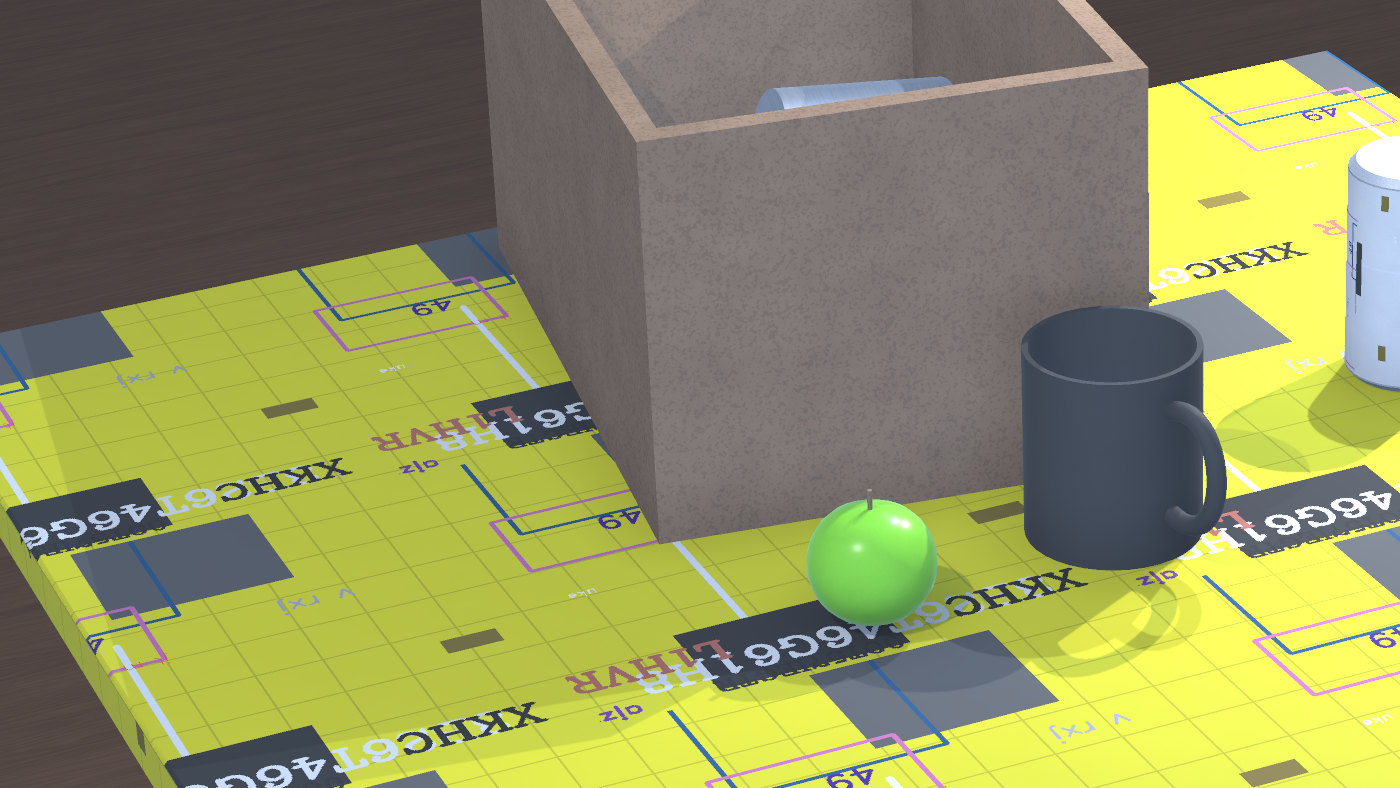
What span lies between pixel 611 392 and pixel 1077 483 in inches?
10.46

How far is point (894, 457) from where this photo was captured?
231.0 centimetres

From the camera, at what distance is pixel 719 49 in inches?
102.20

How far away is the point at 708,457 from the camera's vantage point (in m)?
2.283

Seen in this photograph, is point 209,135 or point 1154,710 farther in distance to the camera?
point 209,135

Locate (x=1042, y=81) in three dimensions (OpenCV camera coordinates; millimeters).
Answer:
(168, -153, 2243)

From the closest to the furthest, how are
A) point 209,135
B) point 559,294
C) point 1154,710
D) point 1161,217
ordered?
1. point 1154,710
2. point 559,294
3. point 1161,217
4. point 209,135

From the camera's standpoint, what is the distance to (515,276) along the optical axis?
258.9 centimetres

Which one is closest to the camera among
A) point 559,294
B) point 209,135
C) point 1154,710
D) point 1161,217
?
point 1154,710

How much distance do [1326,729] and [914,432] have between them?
302 millimetres

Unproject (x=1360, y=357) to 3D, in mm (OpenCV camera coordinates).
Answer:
(348, -19, 2412)

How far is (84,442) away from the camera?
2429mm

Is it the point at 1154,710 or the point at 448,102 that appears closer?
the point at 1154,710

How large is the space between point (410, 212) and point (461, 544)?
85.63 inches

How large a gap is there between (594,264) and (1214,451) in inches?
13.80

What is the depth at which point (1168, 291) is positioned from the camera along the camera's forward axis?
2.534 metres

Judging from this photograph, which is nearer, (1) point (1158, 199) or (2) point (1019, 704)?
(2) point (1019, 704)

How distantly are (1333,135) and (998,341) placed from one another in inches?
19.39

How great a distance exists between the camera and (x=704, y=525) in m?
2.299

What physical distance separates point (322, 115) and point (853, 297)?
2.480 meters

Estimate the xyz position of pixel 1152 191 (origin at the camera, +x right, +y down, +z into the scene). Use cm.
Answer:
(26.3, -11.8, 265.5)

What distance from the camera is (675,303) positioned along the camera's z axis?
7.355ft

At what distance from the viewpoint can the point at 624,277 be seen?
2.279 meters
